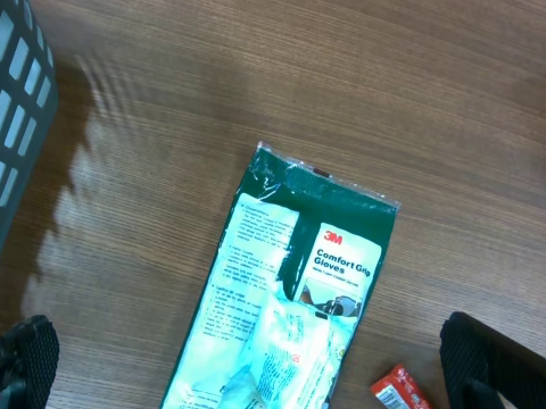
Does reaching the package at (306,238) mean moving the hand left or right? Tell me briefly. Going by the photo, right.
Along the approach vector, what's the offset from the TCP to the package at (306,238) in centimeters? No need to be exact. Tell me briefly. Approx. 19 centimeters.
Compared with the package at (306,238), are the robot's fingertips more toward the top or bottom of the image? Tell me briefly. The robot's fingertips are nearer the bottom of the image than the package at (306,238).
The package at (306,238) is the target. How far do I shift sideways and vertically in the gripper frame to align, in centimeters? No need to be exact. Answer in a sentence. It's 5 centimeters to the right and 8 centimeters down in the gripper's frame.
